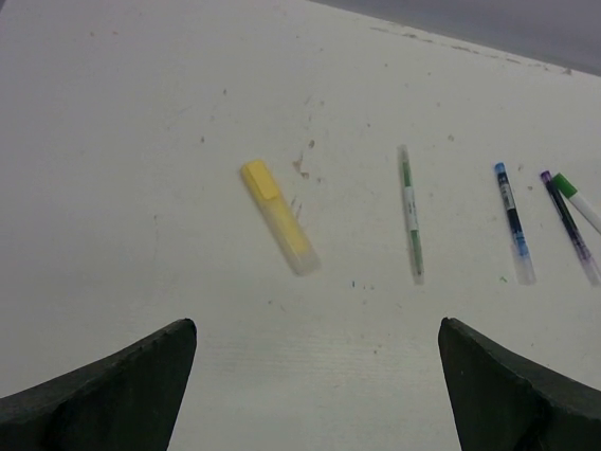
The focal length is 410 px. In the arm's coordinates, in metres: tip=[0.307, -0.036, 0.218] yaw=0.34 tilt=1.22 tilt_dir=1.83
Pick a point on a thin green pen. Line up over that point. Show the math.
Thin green pen: at (407, 191)
Going straight down, the gripper lands at: (277, 377)
Offset right in the image ≈ 0.122 m
Offset up in the image ≈ 0.185 m
Image right, in the arm's axes = (cos(yaw), sin(yaw)) = (cos(0.34), sin(0.34)) = (0.943, 0.333)
Image up, in the arm's axes = (-sin(yaw), cos(yaw)) = (-0.333, 0.943)
Move = offset right · image right + offset up · image up = 0.122 · (0.943, 0.333) + 0.185 · (-0.333, 0.943) = (0.053, 0.215) m
New position = tip + move = (0.307, -0.036) + (0.053, 0.215) = (0.360, 0.179) m
Distance to move = √(0.053² + 0.215²) = 0.221 m
Lined up before moving (within 0.02 m)? 0.221 ≥ 0.02, so no
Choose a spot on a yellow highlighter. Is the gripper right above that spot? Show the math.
Yellow highlighter: at (265, 190)
Going straight down, the gripper lands at: (277, 377)
Offset right in the image ≈ -0.021 m
Offset up in the image ≈ 0.161 m
Image right, in the arm's axes = (cos(yaw), sin(yaw)) = (cos(0.34), sin(0.34)) = (0.943, 0.333)
Image up, in the arm's axes = (-sin(yaw), cos(yaw)) = (-0.333, 0.943)
Move = offset right · image right + offset up · image up = -0.021 · (0.943, 0.333) + 0.161 · (-0.333, 0.943) = (-0.073, 0.145) m
New position = tip + move = (0.307, -0.036) + (-0.073, 0.145) = (0.234, 0.109) m
Distance to move = √((-0.073)² + 0.145²) = 0.162 m
Lined up (within 0.02 m)? 0.162 ≥ 0.02, so no
